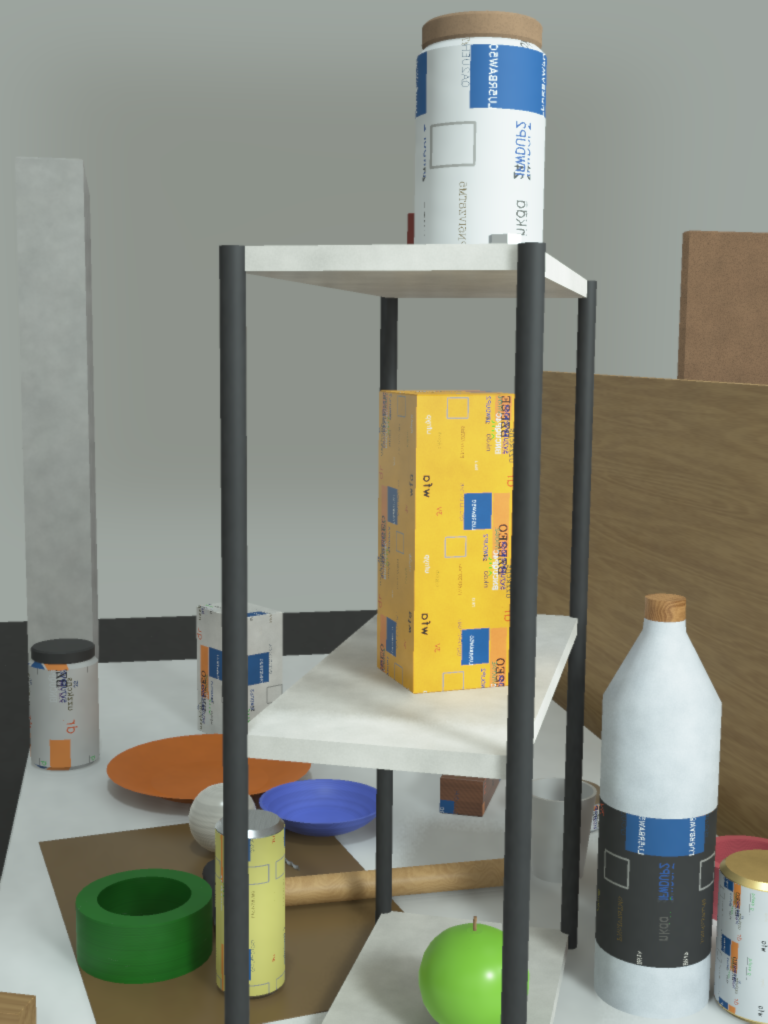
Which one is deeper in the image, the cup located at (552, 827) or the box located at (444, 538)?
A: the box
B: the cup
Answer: B
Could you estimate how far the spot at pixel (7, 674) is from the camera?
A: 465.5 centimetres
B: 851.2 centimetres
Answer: A
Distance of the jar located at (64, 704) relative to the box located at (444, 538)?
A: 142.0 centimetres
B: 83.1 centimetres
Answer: B
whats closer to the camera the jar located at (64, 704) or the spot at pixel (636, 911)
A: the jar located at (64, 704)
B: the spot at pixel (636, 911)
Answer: B
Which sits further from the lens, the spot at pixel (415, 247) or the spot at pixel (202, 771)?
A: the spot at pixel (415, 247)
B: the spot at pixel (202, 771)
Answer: B
